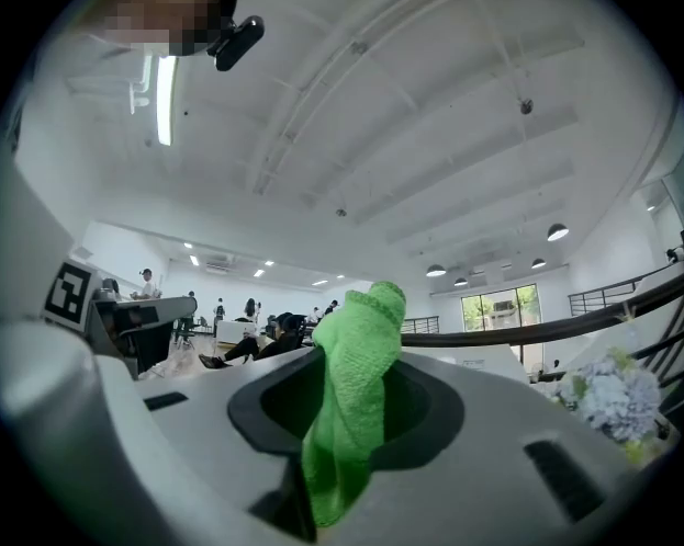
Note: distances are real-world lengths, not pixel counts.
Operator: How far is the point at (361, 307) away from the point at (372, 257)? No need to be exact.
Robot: Approx. 481 centimetres.
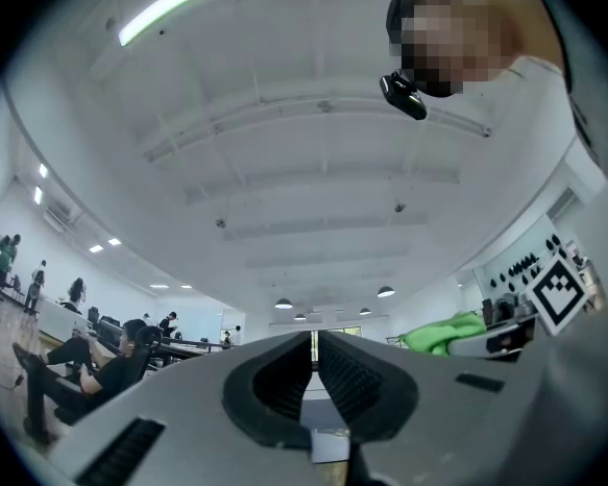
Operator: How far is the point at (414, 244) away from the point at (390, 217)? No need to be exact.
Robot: Approx. 160 centimetres.
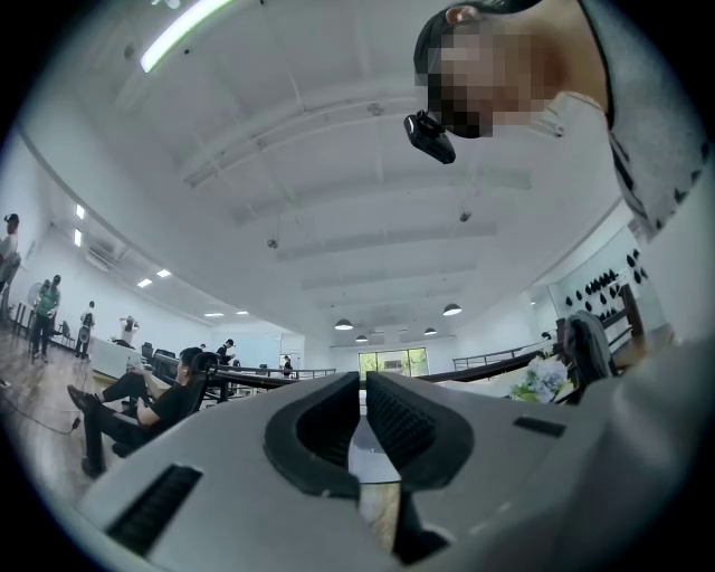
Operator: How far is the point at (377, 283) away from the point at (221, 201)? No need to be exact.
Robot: Approx. 405 centimetres.
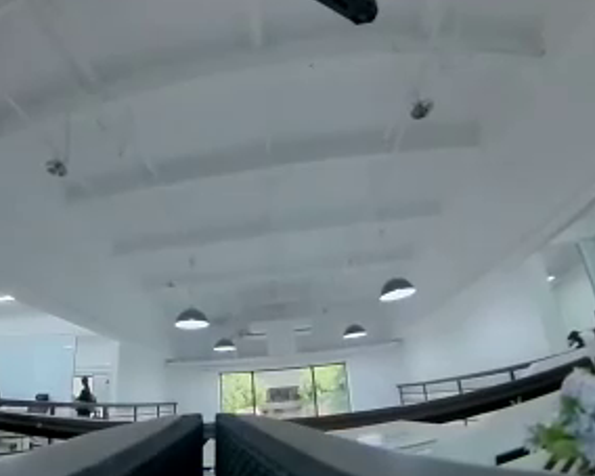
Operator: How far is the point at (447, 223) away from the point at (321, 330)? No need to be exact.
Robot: Approx. 324 centimetres.
